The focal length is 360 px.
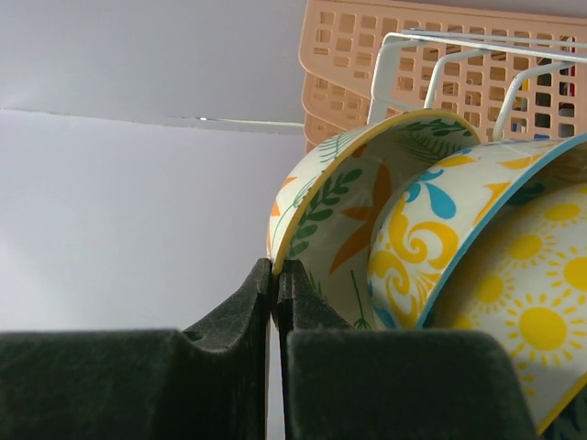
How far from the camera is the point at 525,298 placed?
3.48 inches

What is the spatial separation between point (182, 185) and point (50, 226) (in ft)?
0.880

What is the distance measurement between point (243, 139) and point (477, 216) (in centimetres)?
62.4

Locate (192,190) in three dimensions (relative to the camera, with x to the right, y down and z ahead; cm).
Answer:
(-19.2, -5.9, 67.2)

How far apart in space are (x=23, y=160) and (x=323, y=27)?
68.3 cm

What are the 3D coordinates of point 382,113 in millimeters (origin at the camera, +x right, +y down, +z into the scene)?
(56, -70, 231)

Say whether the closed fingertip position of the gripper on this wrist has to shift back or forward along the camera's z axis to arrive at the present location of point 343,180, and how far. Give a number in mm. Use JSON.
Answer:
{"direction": "forward", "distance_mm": 21}

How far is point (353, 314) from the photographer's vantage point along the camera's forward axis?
0.174 m

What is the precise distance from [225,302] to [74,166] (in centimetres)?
74.5

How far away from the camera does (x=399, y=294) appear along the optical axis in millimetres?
114

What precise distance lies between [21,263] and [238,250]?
0.419 m

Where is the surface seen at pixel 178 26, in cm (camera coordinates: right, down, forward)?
(-14.3, -23.9, 43.7)

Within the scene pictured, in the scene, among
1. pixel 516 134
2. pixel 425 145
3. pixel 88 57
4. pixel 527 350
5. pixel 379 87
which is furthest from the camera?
pixel 88 57

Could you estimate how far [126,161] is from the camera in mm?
695

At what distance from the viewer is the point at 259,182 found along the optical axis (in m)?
0.665

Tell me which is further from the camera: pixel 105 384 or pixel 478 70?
pixel 478 70

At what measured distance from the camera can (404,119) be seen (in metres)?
0.143

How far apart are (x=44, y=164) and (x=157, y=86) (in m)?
0.323

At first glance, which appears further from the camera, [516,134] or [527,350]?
[516,134]

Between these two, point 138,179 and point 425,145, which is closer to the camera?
point 425,145

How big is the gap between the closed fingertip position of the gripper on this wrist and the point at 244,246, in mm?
502

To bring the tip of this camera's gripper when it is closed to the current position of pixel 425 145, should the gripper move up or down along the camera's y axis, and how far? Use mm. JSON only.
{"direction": "up", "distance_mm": 54}

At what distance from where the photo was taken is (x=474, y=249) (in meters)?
0.109

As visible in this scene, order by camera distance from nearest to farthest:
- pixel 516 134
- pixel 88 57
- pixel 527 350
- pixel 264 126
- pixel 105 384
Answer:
pixel 105 384
pixel 527 350
pixel 516 134
pixel 88 57
pixel 264 126

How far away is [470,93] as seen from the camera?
0.327m

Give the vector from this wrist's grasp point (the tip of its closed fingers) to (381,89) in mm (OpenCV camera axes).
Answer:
(60, -100, 72)

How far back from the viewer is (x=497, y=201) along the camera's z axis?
94mm
